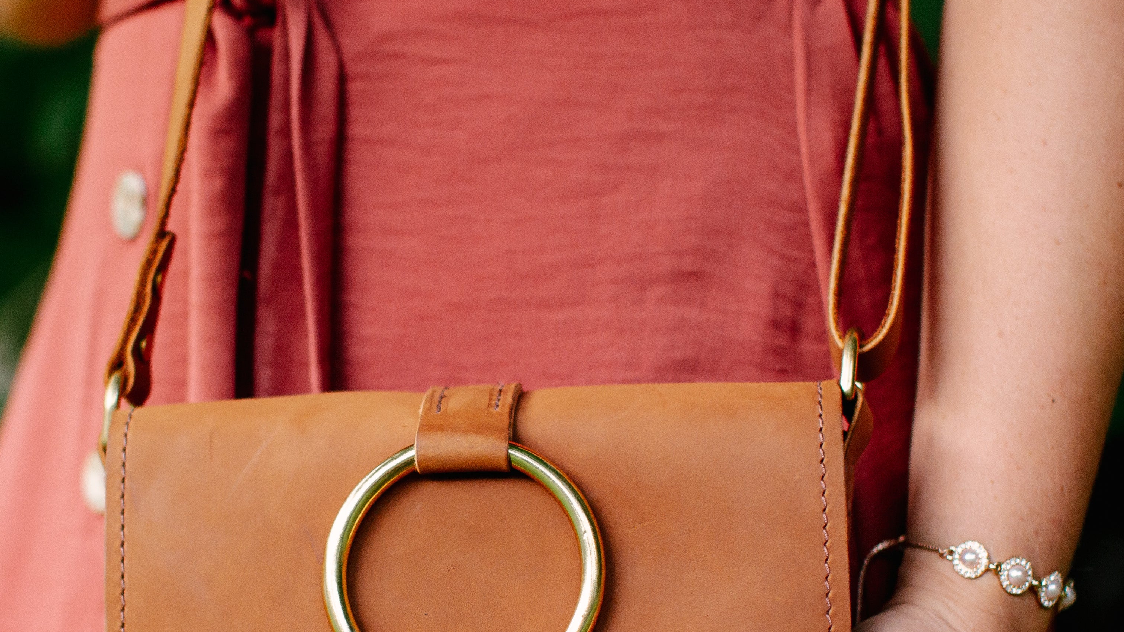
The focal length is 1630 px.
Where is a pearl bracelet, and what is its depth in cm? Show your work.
Pixel: (985, 561)
Edges: (876, 546), (1075, 593)
Size in pixels = sqrt((1075 - 876)^2 + (593 - 546)^2) = 204 px
Physical size: about 6.0 cm
Distance = focal length * physical size / size in pixels = 1630 * 6.0 / 204 = 47.9 cm
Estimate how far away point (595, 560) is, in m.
0.454
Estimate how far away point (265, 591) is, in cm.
47.1
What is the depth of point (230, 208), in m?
0.526
